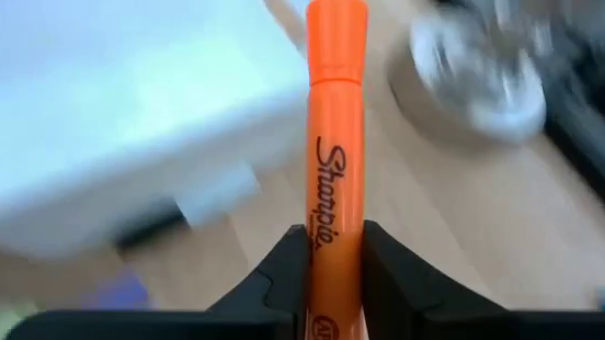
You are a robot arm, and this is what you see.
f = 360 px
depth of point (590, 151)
The depth is 12.3 inches.

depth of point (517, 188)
The depth is 11.6 inches.

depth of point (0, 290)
The depth is 6.4 inches.

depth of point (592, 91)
The depth is 12.5 inches.

